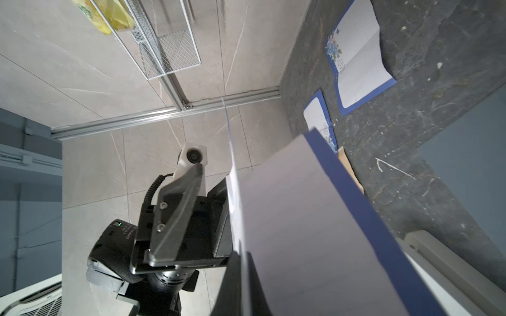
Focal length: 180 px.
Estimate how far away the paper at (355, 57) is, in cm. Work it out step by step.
Physical size ≈ 16.0 cm
Opposite edges: (343, 15), (369, 100)
Size in the image = √((369 - 343)² + (100 - 15)²) = 89 px
Depth = focal length × physical size / size in the image = 180 × 16.0 / 89 = 32.4 cm
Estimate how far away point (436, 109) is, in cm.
22.1
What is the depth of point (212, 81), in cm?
65.3
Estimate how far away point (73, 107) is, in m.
0.61
